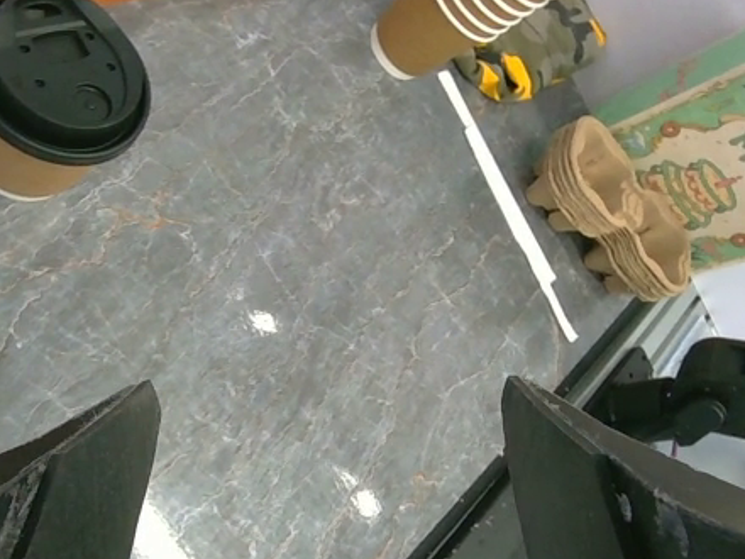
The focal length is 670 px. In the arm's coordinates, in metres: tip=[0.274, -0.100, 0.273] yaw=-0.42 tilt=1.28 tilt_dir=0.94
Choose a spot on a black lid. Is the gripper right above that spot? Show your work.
Black lid: at (51, 73)
Where the gripper would land: (53, 480)
Error right in the picture ≈ -0.048 m
Error up in the picture ≈ 0.173 m
Picture right, in the arm's axes = (cos(yaw), sin(yaw)) = (cos(-0.42), sin(-0.42)) = (0.913, -0.408)
Picture up, in the arm's axes = (-sin(yaw), cos(yaw)) = (0.408, 0.913)
Move = error right × picture right + error up × picture up = -0.048 × (0.913, -0.408) + 0.173 × (0.408, 0.913) = (0.027, 0.178) m
Target = tip + move = (0.274, -0.100) + (0.027, 0.178) = (0.301, 0.078) m
Distance to move = √(0.027² + 0.178²) = 0.180 m
Lined up (within 0.02 m)? 0.180 ≥ 0.02, so no
